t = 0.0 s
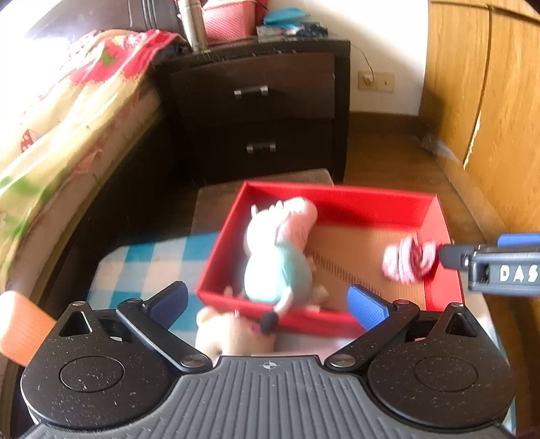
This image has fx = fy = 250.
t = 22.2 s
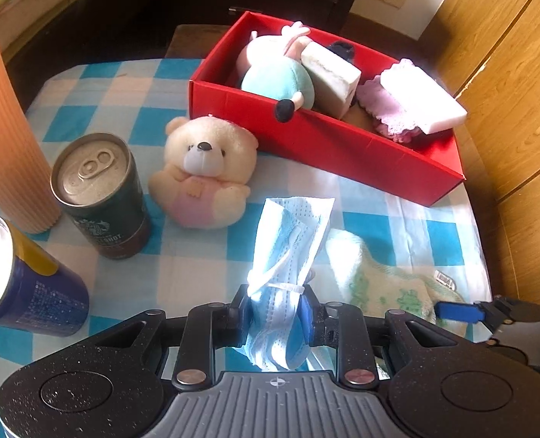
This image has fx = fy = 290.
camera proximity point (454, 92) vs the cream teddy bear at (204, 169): the cream teddy bear at (204, 169)
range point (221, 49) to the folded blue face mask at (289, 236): 23 cm
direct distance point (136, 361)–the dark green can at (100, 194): 11 cm
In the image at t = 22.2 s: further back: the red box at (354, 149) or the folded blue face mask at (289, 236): the red box
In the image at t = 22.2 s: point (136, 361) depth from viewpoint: 6 cm
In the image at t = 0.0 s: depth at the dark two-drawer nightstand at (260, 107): 64 cm
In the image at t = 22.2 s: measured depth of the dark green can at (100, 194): 14 cm
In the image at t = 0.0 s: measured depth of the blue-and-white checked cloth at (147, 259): 37 cm
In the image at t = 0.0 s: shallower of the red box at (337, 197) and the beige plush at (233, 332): the beige plush
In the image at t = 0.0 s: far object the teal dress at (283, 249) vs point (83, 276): point (83, 276)
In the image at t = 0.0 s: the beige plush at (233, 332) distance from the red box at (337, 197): 22 cm
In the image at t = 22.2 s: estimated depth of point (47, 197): 18 cm
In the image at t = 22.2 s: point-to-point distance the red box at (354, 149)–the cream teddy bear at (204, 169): 14 cm
